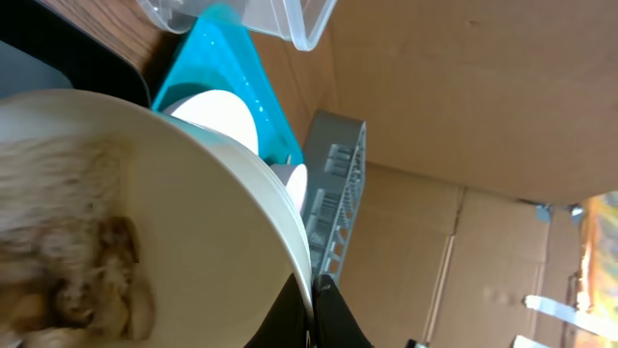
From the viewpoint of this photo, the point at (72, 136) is 9 cm away.
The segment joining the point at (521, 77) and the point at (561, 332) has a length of 87 cm.
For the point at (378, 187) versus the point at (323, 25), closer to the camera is the point at (323, 25).
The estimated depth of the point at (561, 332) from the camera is 96 cm.
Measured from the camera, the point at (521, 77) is 56 cm away.
